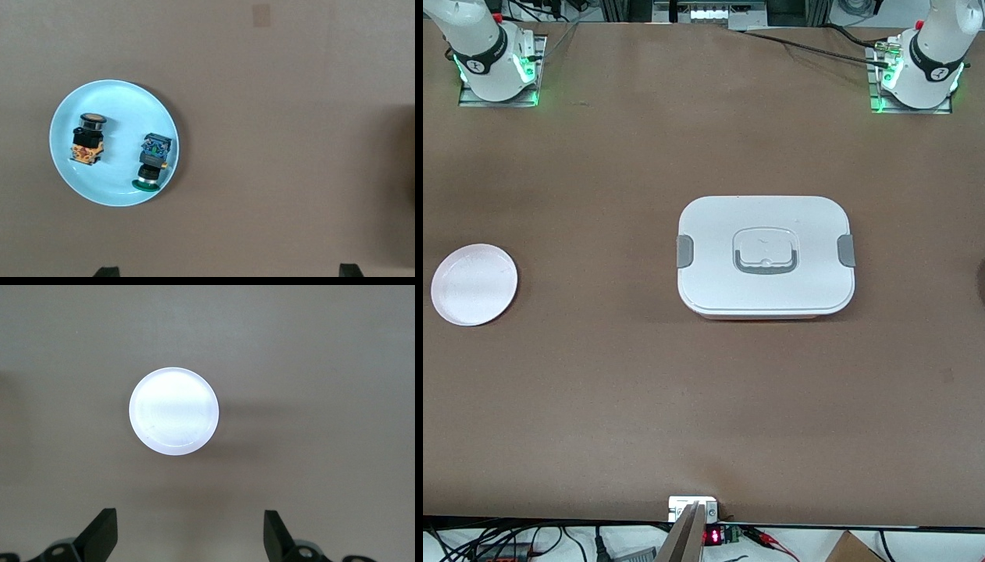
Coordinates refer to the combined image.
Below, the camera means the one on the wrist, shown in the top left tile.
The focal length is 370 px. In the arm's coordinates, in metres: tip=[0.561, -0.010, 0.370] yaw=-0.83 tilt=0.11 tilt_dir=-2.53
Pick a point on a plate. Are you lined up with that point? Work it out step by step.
Plate: pixel (119, 103)
Spot straight below the gripper: (252, 124)
Gap right in the image ~ -0.190 m
Gap up in the image ~ 0.034 m
Image right, in the arm's axes = (cos(yaw), sin(yaw)) = (cos(-0.83), sin(-0.83)) = (0.675, -0.738)
Image up, in the arm's axes = (-sin(yaw), cos(yaw)) = (0.738, 0.675)
Move = gap right * image right + gap up * image up = -0.190 * (0.675, -0.738) + 0.034 * (0.738, 0.675) = (-0.103, 0.163) m
New position = tip + move = (0.561, -0.010) + (-0.103, 0.163) = (0.458, 0.153) m
Distance to move = sqrt((-0.103)**2 + 0.163**2) = 0.193 m
Lined up (within 0.02 m)? 0.193 >= 0.02, so no
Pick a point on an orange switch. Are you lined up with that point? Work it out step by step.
Orange switch: pixel (88, 140)
Spot straight below the gripper: (252, 124)
Gap right in the image ~ -0.229 m
Gap up in the image ~ -0.014 m
Image right, in the arm's axes = (cos(yaw), sin(yaw)) = (cos(-0.83), sin(-0.83)) = (0.675, -0.738)
Image up, in the arm's axes = (-sin(yaw), cos(yaw)) = (0.738, 0.675)
Move = gap right * image right + gap up * image up = -0.229 * (0.675, -0.738) + (-0.014) * (0.738, 0.675) = (-0.165, 0.160) m
New position = tip + move = (0.561, -0.010) + (-0.165, 0.160) = (0.396, 0.150) m
Distance to move = sqrt((-0.165)**2 + 0.160**2) = 0.230 m
Lined up (within 0.02 m)? 0.230 >= 0.02, so no
